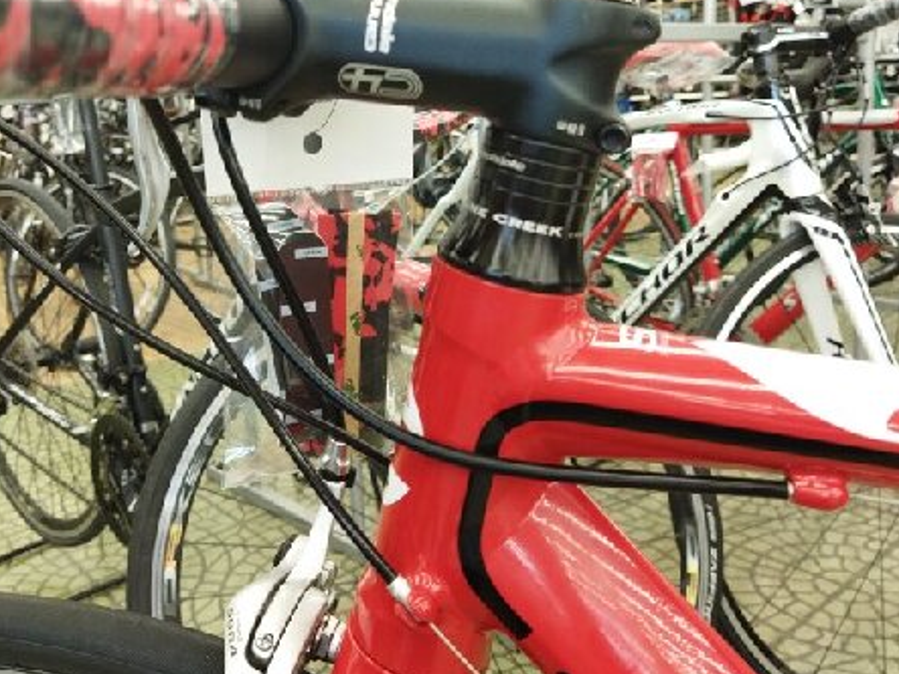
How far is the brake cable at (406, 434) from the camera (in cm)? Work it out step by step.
Endpoints: (143, 97), (744, 495)
Physical size ≈ 19.5 cm
Size in the image = √((744 − 143)² + (495 − 97)²) = 721 px
Focal length ≈ 950 px
Distance from the camera = focal length × physical size / size in the image = 950 × 19.5 / 721 = 25.7 cm
